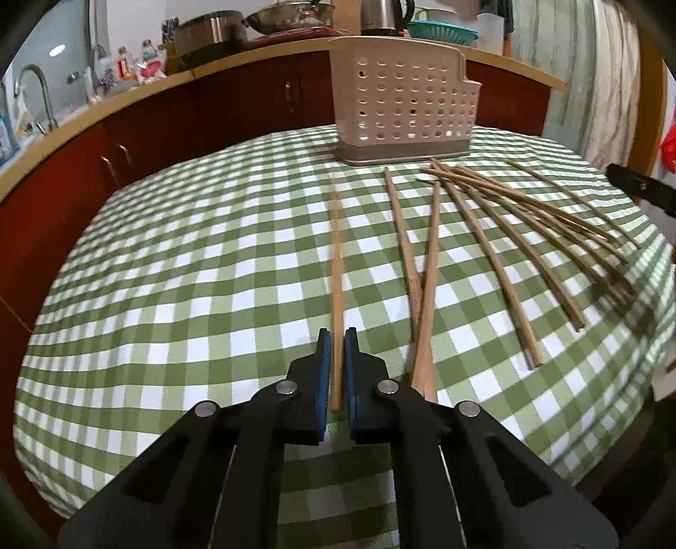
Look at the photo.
(1) Need depth of point [177, 301] from the camera. Use inches.
Solution: 5.9 inches or so.
(2) Need depth of point [338, 496] from the camera. Use inches.
Solution: 3.0 inches or so.
(3) Need depth of point [159, 290] from the camera. Use inches.
Solution: 6.2 inches or so.
(4) Need depth of point [293, 97] from the camera. Use inches.
Solution: 24.0 inches or so.
(5) Need depth of point [392, 71] from the camera. Use inches.
Solution: 7.8 inches or so.
(6) Need depth of point [191, 75] from the camera. Use inches.
Solution: 21.3 inches or so.
